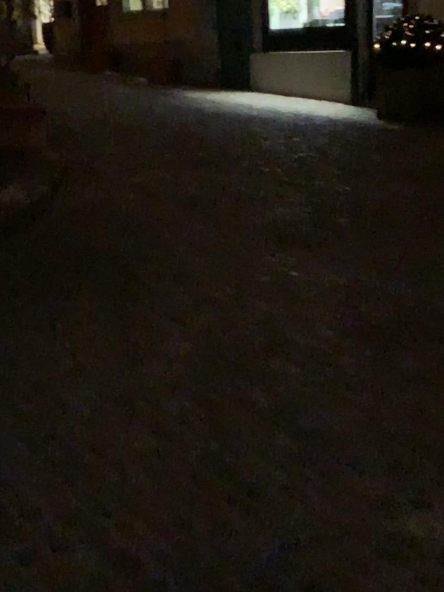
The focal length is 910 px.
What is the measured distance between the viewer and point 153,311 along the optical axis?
4213 millimetres

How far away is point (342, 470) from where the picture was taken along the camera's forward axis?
277 cm

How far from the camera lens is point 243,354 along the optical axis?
3686 mm

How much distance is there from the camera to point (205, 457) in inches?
113

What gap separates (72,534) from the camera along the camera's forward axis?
245 cm

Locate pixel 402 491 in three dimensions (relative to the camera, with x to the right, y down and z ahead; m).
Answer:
(0.52, 0.56, 2.64)

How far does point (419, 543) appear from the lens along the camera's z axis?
239 cm

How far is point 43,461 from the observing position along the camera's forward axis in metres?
2.85

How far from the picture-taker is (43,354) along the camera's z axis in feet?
12.2

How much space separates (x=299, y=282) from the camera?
4.62 metres
